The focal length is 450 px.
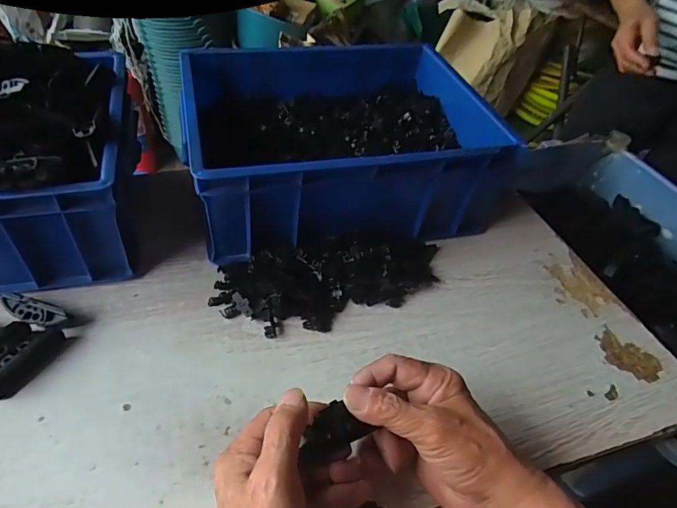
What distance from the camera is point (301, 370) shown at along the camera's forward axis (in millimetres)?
407

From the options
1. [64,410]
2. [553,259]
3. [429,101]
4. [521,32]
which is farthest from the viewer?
[521,32]

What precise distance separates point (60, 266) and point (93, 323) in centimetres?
6.3

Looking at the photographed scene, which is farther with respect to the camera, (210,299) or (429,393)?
(210,299)

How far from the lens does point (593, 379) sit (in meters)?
0.435

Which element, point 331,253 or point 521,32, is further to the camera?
point 521,32

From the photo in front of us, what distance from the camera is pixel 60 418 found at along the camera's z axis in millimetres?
348

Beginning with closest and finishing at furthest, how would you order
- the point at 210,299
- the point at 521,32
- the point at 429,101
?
the point at 210,299 < the point at 429,101 < the point at 521,32

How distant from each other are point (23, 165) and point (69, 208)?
0.156 ft

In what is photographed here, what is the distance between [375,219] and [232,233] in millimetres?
156

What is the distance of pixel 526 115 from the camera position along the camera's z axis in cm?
173.7

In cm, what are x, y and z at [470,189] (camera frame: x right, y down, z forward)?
(14.1, -7.0, 49.2)

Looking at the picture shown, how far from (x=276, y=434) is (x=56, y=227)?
0.267m

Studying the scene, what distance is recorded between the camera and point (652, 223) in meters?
0.796

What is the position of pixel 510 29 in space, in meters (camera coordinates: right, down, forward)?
(0.555, -0.727, 1.493)

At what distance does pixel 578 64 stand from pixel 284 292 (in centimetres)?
155.6

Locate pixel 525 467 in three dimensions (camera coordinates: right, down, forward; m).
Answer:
(0.118, 0.136, 0.294)

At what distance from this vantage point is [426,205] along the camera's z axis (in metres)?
0.495

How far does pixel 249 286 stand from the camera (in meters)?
0.450

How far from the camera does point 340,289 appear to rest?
46.0cm

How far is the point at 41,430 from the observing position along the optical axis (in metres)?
0.339

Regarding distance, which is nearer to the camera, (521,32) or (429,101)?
(429,101)

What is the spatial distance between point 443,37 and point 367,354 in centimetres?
145.8
